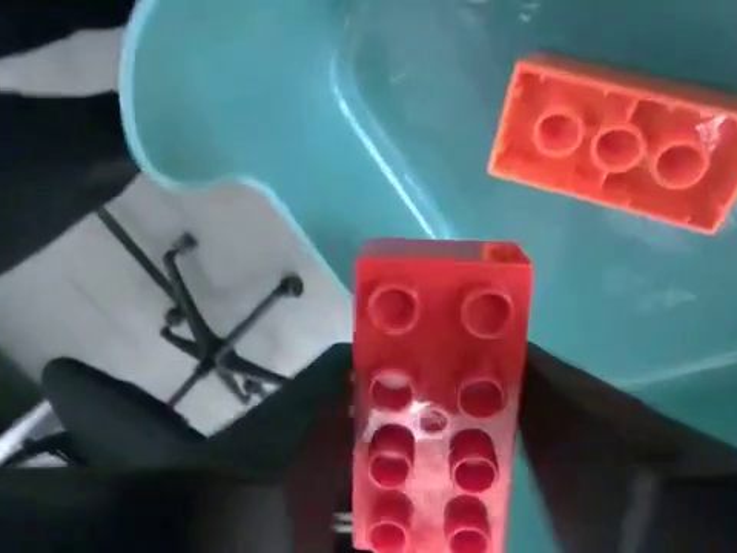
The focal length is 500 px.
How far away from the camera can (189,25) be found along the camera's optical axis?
12.9cm

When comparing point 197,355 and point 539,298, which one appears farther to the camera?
point 197,355

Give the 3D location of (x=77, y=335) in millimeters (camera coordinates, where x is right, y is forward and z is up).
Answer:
(-1262, 2212, -257)

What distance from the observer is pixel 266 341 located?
1.782 meters

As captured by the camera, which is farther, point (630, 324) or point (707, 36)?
point (630, 324)

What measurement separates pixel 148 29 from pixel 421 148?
95 mm

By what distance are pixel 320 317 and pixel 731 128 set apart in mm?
1532

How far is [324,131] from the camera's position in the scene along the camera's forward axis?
0.179 m

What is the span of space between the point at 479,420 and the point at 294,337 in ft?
5.440

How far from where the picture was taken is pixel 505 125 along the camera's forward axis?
0.132 meters

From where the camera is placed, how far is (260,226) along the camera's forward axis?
150.9cm

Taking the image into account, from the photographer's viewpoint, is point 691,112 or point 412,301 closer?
point 412,301

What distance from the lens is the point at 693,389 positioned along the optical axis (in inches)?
6.78

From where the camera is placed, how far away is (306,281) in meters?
1.559

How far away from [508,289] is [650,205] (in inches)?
2.80

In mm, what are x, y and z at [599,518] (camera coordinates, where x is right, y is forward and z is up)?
(32, 68, -34)

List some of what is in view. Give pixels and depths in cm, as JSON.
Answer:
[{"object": "orange brick", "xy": [634, 142], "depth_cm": 12.2}, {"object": "teal tray", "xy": [275, 108], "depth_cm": 16.3}, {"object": "long red brick", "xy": [435, 406], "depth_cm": 9.2}]

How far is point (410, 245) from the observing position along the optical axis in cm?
9.4
